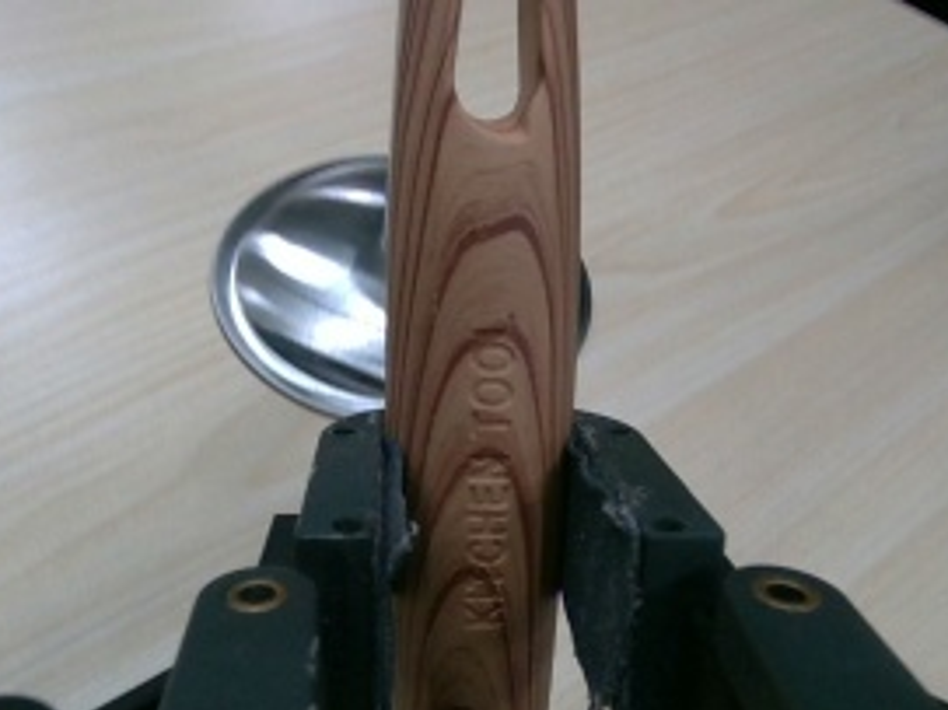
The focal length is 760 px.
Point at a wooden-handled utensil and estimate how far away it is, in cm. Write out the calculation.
Position in the image: (480, 351)
Edge pixels: (386, 415), (571, 418)
Span in the image = sqrt((571 - 386)**2 + (418 - 415)**2) = 185 px
True span ~ 2.4 cm
Depth = focal length * true span / span in the image = 760 * 2.4 / 185 = 9.9 cm
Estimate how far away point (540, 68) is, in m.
0.086
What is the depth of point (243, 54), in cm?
39.0
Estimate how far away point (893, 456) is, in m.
0.275
